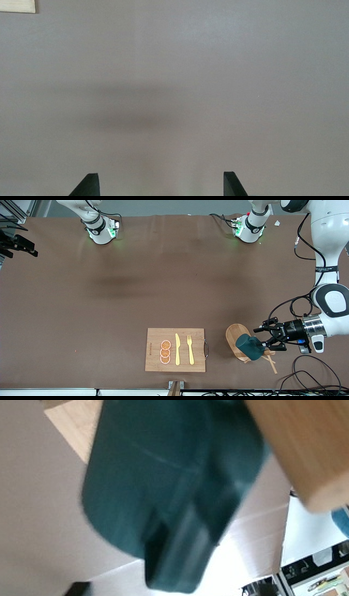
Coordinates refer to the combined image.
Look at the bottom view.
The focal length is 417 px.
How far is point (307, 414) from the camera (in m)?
0.10
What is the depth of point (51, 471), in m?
0.56
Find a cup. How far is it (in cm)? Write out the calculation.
Position in the image: (170, 468)
Endpoints: (97, 430), (262, 468)
Size in the image = √((262 − 97)² + (468 − 430)²) = 169 px
True size ≈ 5.9 cm
Distance = focal length × true size ÷ size in the image = 417 × 5.9 ÷ 169 = 14.6 cm
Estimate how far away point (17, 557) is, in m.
0.74
